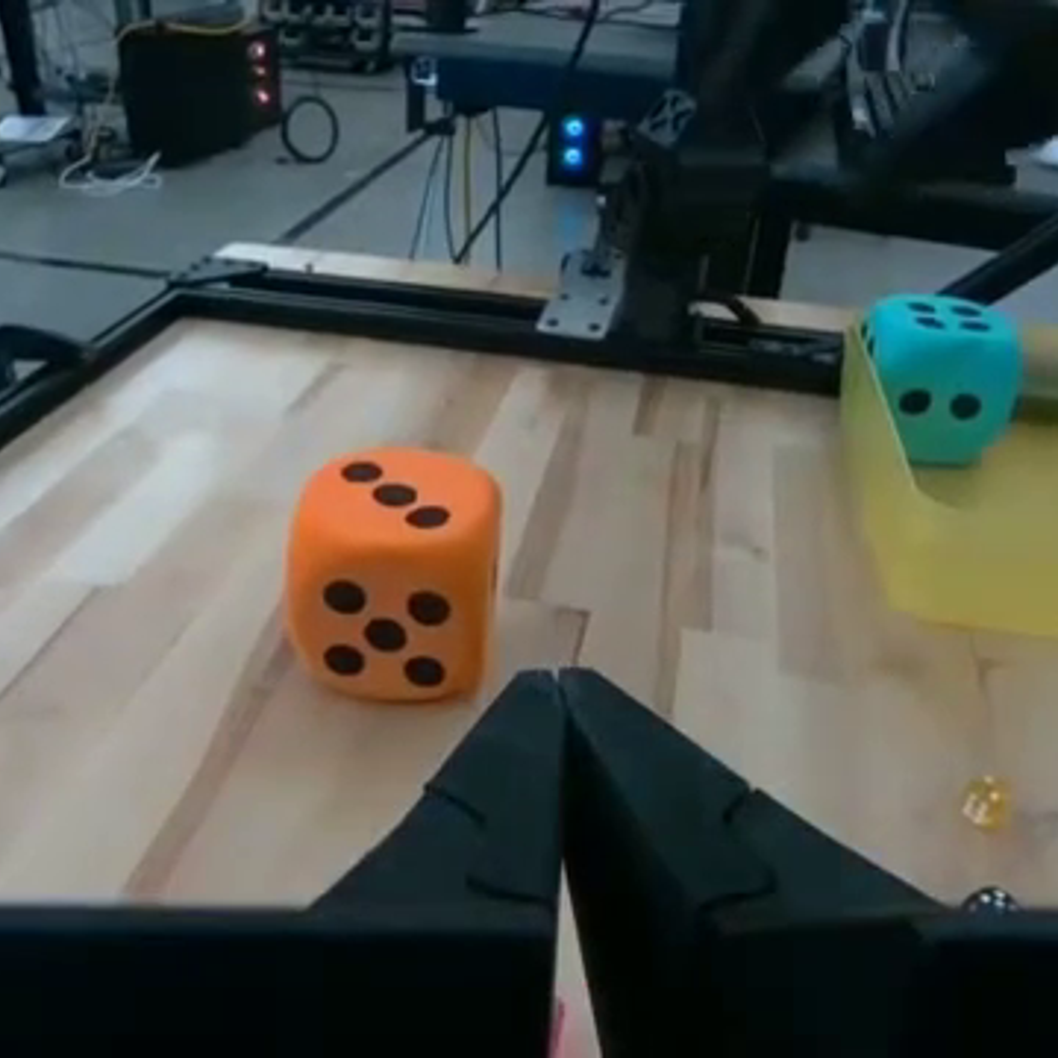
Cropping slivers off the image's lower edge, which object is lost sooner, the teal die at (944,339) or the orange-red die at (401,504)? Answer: the orange-red die
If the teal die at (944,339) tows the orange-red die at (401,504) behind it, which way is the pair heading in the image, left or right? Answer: right
